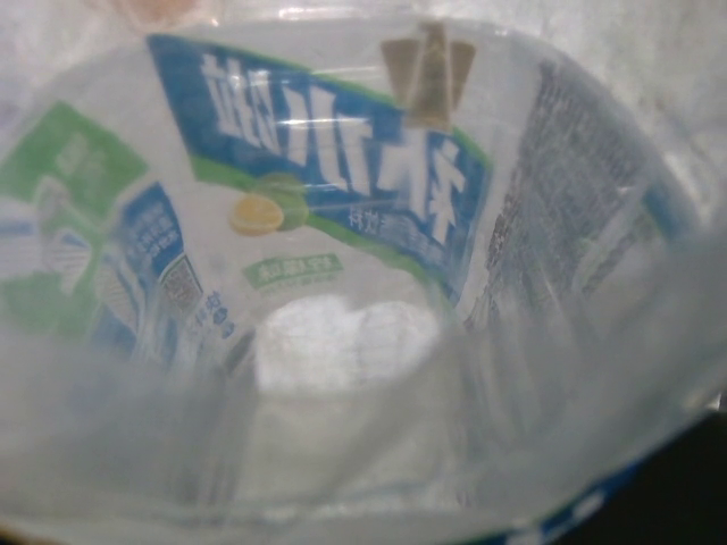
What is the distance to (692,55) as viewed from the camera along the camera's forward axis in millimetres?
219

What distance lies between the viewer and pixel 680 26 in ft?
0.738

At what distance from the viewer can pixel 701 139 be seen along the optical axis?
0.679ft

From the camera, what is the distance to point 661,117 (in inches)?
8.43

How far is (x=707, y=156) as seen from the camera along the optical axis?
0.204 meters

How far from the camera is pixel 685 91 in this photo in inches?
8.46
